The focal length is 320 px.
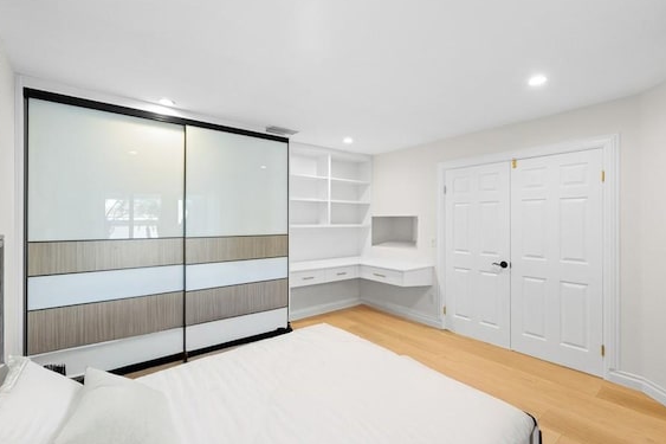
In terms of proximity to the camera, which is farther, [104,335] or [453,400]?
[104,335]

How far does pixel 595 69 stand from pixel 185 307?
3904mm

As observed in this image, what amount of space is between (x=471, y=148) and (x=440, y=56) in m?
2.05

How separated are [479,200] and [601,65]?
5.89 feet

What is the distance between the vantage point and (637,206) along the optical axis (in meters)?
2.65

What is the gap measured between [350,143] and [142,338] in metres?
3.24

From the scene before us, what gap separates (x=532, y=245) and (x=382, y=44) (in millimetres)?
2614

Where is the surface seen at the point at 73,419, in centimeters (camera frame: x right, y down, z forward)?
(-90, 69, 112)

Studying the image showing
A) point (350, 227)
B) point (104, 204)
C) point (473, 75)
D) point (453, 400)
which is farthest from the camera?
point (350, 227)

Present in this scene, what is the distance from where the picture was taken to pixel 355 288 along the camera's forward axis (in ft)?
17.2

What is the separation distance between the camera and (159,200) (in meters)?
2.95

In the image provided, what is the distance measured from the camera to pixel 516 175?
3.40 meters

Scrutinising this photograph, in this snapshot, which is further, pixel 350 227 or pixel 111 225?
pixel 350 227

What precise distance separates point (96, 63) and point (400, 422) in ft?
9.27

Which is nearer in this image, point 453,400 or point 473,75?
point 453,400

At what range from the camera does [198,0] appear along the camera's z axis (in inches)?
59.4

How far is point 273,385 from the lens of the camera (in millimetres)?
1672

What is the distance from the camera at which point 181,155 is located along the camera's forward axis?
3073mm

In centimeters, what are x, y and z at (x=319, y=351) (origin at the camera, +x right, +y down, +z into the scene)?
(-9, 84, 208)

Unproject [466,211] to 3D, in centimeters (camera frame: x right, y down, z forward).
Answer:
(163, -14, 386)

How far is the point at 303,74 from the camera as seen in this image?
7.48ft

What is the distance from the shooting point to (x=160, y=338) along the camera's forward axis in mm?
3016

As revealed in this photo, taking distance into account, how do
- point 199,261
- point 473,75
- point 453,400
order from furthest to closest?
point 199,261
point 473,75
point 453,400
